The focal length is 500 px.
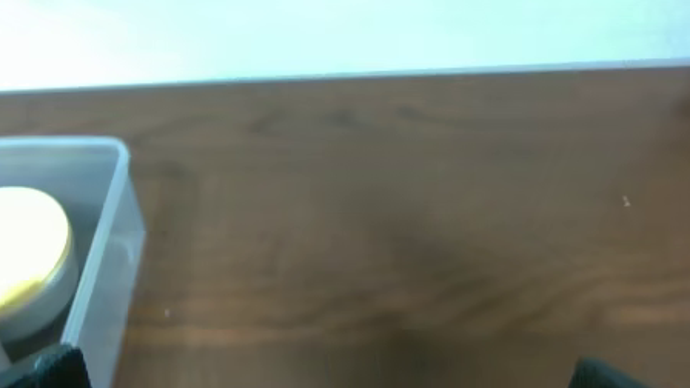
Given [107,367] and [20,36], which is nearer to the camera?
[107,367]

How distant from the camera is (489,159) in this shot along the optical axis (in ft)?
1.70

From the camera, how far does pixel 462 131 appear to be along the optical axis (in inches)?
21.55

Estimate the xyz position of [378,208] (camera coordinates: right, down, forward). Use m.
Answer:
(0.030, 0.014, 0.470)

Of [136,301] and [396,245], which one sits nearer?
[136,301]

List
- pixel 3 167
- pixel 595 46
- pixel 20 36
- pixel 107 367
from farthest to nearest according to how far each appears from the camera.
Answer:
pixel 595 46 → pixel 20 36 → pixel 3 167 → pixel 107 367

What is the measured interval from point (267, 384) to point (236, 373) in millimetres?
25

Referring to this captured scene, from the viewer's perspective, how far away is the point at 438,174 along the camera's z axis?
19.69 inches

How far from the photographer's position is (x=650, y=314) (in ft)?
1.30

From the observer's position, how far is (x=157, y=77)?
59.0 cm

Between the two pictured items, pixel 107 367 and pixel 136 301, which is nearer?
pixel 107 367

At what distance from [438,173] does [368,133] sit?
3.58 inches

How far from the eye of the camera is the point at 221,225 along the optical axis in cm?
45.3

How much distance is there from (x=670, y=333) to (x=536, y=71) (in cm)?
35.2

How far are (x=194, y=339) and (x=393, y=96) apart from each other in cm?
35.4

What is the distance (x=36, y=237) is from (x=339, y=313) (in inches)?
9.57

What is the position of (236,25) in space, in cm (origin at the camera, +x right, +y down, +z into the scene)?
(-12.1, -18.6, 55.2)

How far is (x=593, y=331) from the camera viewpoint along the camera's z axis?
0.39 meters

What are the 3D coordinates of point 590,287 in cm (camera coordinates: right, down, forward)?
(19.9, 7.6, 41.2)

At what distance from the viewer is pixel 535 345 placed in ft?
1.24

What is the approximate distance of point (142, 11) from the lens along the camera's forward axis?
1.736 ft

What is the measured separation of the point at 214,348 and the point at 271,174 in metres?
0.19

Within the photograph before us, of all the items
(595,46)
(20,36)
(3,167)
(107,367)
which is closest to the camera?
(107,367)
